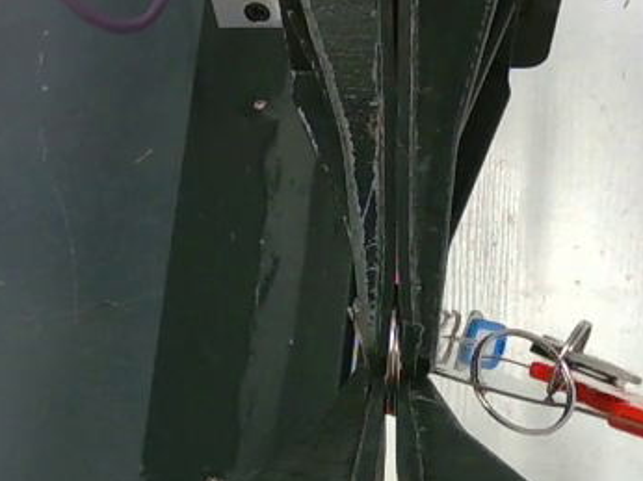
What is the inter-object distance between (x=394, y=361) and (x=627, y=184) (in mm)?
296

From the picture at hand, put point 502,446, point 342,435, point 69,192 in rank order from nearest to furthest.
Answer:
point 342,435, point 502,446, point 69,192

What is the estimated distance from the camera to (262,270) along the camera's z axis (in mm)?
470

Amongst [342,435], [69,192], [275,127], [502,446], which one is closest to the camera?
[342,435]

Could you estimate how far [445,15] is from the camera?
11.7 cm

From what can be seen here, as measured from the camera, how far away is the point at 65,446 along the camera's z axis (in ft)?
1.680

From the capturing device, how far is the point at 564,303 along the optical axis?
383 millimetres

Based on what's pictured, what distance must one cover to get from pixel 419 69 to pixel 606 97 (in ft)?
1.035

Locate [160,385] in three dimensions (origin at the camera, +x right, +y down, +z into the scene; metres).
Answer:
(-0.104, 0.096, 0.488)

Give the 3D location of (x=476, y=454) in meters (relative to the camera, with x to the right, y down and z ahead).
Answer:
(0.020, 0.028, 0.093)

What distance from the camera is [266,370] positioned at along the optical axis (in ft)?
1.494

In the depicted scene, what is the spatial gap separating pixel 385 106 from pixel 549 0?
0.062 meters

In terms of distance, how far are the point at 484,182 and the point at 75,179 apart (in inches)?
11.93

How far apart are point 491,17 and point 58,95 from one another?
0.516 metres

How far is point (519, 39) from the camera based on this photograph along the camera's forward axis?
16.7 centimetres

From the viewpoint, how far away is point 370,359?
0.427 feet

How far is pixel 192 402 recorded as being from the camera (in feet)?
1.555

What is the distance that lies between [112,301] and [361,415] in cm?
43.2

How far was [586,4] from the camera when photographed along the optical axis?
412mm

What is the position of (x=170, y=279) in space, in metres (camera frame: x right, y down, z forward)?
(-0.099, 0.027, 0.501)

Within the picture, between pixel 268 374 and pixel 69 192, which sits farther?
pixel 69 192

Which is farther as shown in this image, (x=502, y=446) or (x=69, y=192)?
(x=69, y=192)

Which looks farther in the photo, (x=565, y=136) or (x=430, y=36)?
(x=565, y=136)
